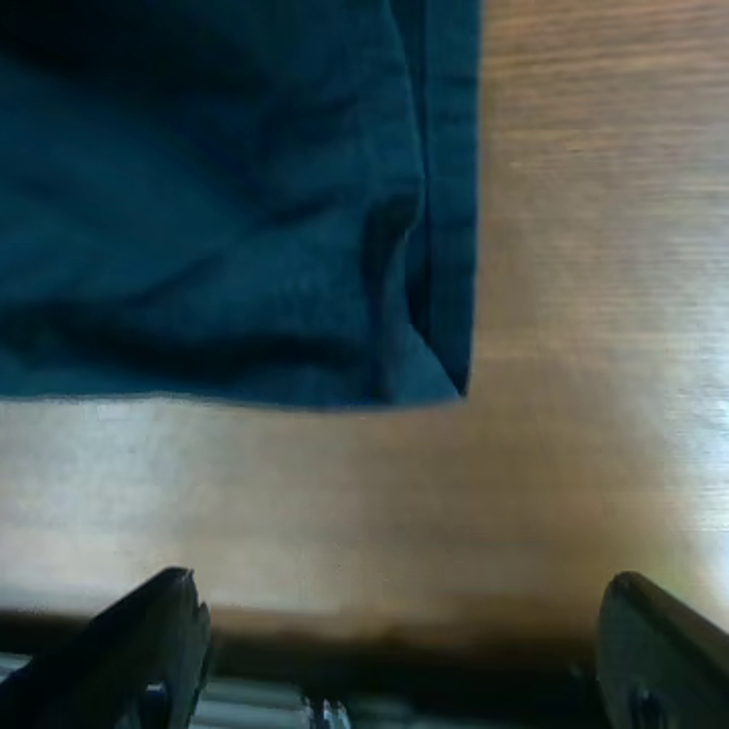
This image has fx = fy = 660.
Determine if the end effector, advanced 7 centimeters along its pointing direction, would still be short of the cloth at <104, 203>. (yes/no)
yes
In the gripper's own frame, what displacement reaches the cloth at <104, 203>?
left: 0.082 meters, up: 0.036 meters, forward: 0.110 meters
